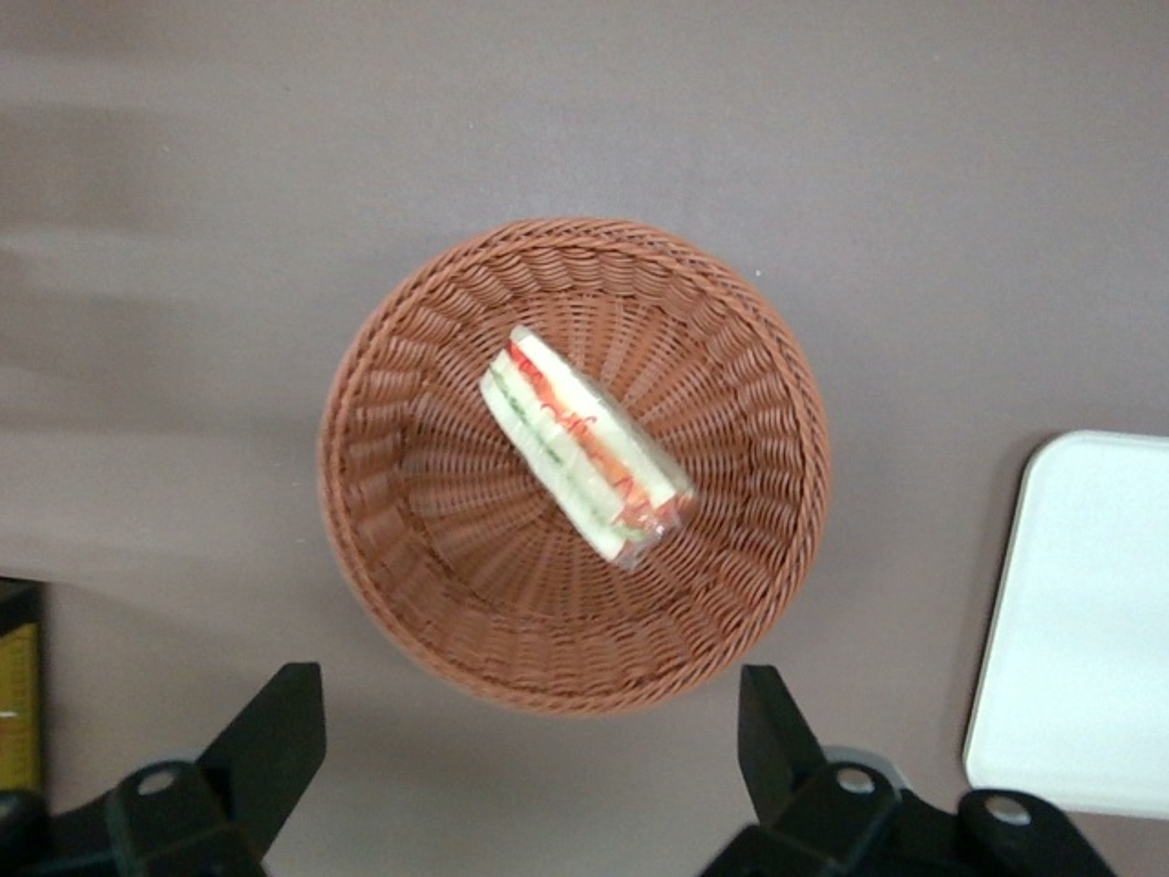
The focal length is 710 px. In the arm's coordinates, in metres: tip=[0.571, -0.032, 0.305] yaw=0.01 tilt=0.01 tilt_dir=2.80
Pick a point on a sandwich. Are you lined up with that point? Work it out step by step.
Sandwich: pixel (581, 459)
Spot straight below the gripper: (566, 492)
Gap right in the picture ≈ 0.007 m
Gap up in the picture ≈ 0.016 m
Picture right, in the arm's axes = (cos(yaw), sin(yaw)) = (cos(0.01), sin(0.01)) = (1.000, 0.010)
Picture up, in the arm's axes = (-sin(yaw), cos(yaw)) = (-0.010, 1.000)
Move = gap right · picture right + gap up · picture up = 0.007 · (1.000, 0.010) + 0.016 · (-0.010, 1.000) = (0.007, 0.016) m
New position = tip + move = (0.571, -0.032) + (0.007, 0.016) = (0.578, -0.016) m
Distance to move = √(0.007² + 0.016²) = 0.017 m
Lined up (within 0.02 m)? 0.017 < 0.02, so yes
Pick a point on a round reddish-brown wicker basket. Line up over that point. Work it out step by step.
Round reddish-brown wicker basket: pixel (421, 603)
Spot straight below the gripper: (566, 492)
Gap right in the picture ≈ -0.096 m
Gap up in the picture ≈ -0.089 m
Picture right, in the arm's axes = (cos(yaw), sin(yaw)) = (cos(0.01), sin(0.01)) = (1.000, 0.010)
Picture up, in the arm's axes = (-sin(yaw), cos(yaw)) = (-0.010, 1.000)
Move = gap right · picture right + gap up · picture up = -0.096 · (1.000, 0.010) + (-0.089) · (-0.010, 1.000) = (-0.095, -0.090) m
New position = tip + move = (0.571, -0.032) + (-0.095, -0.090) = (0.476, -0.122) m
Distance to move = √((-0.095)² + (-0.090)²) = 0.131 m
Lined up to begin with (within 0.02 m)? 0.131 ≥ 0.02, so no
